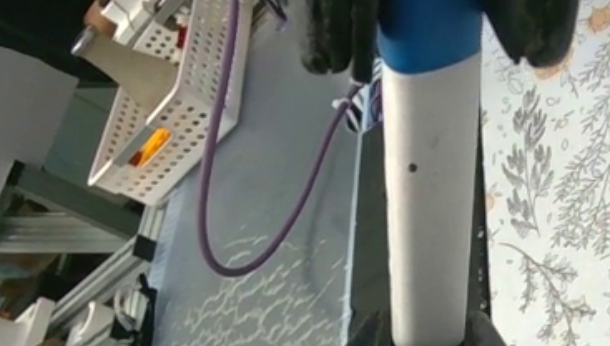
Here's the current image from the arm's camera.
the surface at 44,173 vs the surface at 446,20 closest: the surface at 446,20
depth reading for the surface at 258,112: 829 mm
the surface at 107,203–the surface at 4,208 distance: 306 mm
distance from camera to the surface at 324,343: 505 mm
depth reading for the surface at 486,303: 395 mm
